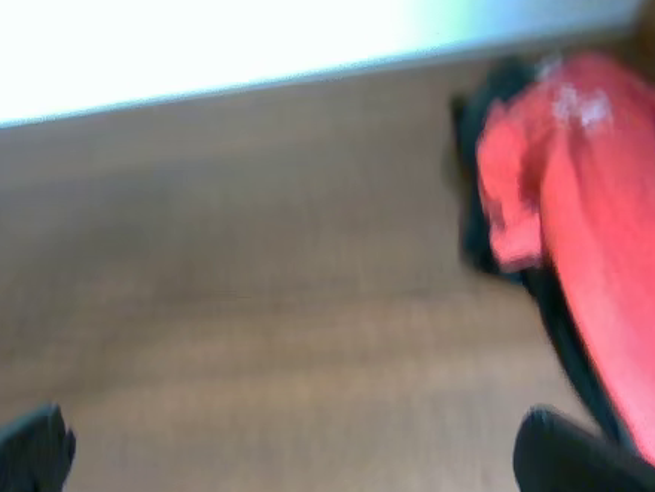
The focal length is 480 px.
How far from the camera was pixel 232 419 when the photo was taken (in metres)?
0.461

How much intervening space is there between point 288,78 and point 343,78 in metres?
0.087

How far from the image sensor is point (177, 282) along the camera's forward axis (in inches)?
21.80

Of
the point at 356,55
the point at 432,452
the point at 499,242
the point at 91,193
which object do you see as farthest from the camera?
the point at 356,55

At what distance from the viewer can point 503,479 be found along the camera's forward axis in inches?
16.56

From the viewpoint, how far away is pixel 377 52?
0.773 metres

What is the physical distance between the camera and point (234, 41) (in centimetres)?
71.1

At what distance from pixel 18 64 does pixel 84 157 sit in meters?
0.167

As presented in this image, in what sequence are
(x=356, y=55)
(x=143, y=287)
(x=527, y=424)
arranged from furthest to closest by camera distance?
(x=356, y=55)
(x=143, y=287)
(x=527, y=424)

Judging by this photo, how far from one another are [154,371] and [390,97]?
1.605ft

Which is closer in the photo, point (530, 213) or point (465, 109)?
point (530, 213)

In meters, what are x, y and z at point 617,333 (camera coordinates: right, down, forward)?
(0.263, 0.080, 0.456)

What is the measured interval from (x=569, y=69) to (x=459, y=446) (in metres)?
0.493

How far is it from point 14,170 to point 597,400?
785 mm

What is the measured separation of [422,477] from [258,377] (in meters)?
0.178

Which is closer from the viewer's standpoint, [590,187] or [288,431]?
[288,431]

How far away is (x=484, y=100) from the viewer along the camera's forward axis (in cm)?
65.4

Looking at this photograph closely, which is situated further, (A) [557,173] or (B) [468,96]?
(B) [468,96]

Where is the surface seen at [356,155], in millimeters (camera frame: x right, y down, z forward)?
(37, -119, 647)

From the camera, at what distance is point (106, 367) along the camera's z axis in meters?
0.499

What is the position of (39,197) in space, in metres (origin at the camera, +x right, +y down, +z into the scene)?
(-0.403, -0.068, 0.647)

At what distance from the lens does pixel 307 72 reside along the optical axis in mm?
772

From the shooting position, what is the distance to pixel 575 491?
3.12 inches
